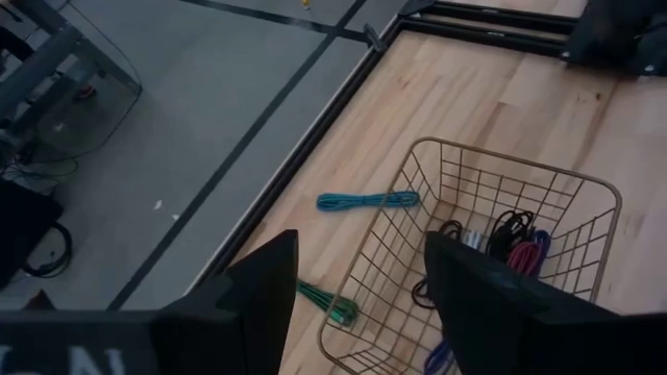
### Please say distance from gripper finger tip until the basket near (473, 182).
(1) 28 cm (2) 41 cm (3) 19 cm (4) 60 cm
2

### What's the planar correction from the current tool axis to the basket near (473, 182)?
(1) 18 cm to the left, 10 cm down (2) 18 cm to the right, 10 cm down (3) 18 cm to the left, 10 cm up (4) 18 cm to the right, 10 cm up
2

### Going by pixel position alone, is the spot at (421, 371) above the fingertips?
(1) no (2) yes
1

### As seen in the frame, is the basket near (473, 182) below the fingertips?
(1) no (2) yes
1

